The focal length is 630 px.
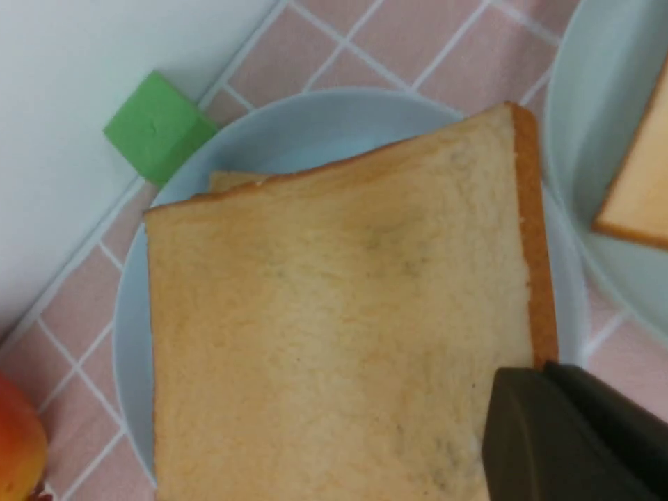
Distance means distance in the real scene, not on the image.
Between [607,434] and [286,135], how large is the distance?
21.9 centimetres

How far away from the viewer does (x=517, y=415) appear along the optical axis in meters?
0.101

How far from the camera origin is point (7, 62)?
0.750 feet

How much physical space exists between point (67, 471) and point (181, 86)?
0.189 m

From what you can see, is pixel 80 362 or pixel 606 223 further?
pixel 80 362

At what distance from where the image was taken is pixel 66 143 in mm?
271

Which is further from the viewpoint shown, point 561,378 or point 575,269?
point 575,269

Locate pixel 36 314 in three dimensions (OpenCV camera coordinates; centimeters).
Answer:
(-15.3, 3.3, 31.6)

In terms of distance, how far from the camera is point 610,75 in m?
0.265

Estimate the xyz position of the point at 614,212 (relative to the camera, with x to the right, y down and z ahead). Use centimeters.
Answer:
(9.6, -1.3, 22.4)

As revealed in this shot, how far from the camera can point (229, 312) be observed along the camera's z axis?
16.9 cm

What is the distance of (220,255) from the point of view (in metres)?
0.171

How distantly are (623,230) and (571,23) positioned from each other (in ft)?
0.295

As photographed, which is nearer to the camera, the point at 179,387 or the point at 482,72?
the point at 179,387

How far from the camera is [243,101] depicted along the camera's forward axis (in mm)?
319

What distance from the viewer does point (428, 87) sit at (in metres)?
0.295
